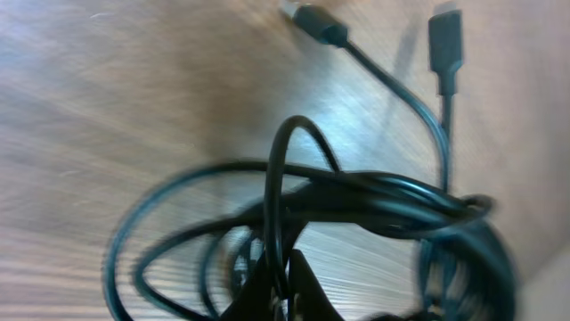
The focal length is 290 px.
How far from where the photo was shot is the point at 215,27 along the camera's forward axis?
0.365ft

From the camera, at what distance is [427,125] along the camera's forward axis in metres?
0.197

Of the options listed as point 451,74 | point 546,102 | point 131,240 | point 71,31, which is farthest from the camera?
point 546,102

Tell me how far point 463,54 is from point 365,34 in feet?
0.261

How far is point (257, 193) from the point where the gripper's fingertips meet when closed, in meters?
0.071

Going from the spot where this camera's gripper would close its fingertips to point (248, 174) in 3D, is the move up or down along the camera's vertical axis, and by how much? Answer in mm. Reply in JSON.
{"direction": "up", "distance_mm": 27}

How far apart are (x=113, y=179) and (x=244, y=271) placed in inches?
3.77

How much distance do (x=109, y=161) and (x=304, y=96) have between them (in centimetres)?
9.2

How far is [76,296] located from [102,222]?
0.161 feet

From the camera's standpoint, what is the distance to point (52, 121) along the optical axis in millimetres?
104

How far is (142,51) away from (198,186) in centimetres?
6.6

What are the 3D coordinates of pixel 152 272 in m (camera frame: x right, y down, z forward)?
(-0.074, 0.062, 0.160)

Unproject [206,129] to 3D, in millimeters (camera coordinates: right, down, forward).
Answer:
(-36, -14, 131)

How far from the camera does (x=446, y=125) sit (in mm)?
200

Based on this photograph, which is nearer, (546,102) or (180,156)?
(180,156)

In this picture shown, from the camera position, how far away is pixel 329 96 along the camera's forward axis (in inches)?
5.94

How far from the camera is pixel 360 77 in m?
0.153

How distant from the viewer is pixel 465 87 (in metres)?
0.195

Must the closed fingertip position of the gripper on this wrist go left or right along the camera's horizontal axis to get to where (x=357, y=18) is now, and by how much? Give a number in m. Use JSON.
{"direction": "right", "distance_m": 0.035}

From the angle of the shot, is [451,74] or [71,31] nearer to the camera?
[71,31]

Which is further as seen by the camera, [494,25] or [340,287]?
[340,287]

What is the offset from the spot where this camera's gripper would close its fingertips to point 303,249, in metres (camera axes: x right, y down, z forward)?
(0.014, 0.030, 0.113)

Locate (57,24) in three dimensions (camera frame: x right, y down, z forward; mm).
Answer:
(-73, -44, 91)

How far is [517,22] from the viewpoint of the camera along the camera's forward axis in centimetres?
18.4

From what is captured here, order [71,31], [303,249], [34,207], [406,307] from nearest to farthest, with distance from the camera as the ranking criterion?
1. [71,31]
2. [34,207]
3. [303,249]
4. [406,307]

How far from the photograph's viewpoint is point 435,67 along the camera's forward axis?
0.560ft

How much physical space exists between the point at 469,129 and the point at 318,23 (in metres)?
0.167
